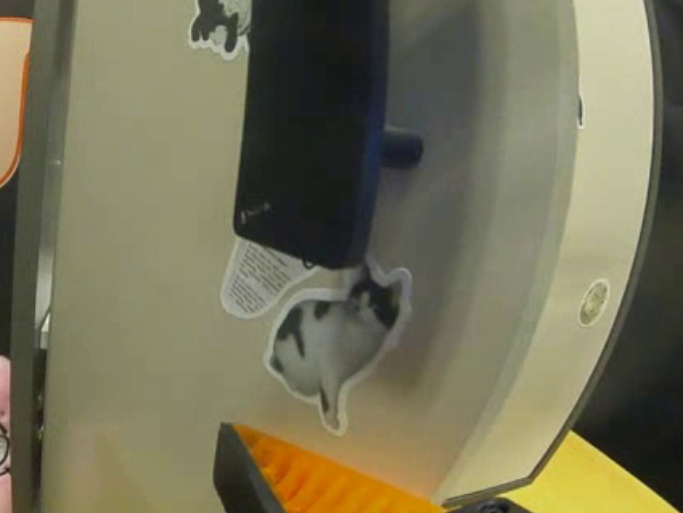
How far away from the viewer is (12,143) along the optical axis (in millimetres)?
602

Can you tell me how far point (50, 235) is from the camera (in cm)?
26.6

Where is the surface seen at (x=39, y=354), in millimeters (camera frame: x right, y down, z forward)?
(-187, 79, 286)

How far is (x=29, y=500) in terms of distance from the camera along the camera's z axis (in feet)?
1.056

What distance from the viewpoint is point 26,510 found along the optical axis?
324 millimetres

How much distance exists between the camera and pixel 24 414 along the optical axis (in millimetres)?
294

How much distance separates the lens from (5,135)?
595 millimetres

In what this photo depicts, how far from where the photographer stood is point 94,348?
24.5 centimetres

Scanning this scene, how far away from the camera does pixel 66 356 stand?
268 mm

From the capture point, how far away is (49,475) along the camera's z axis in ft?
1.011
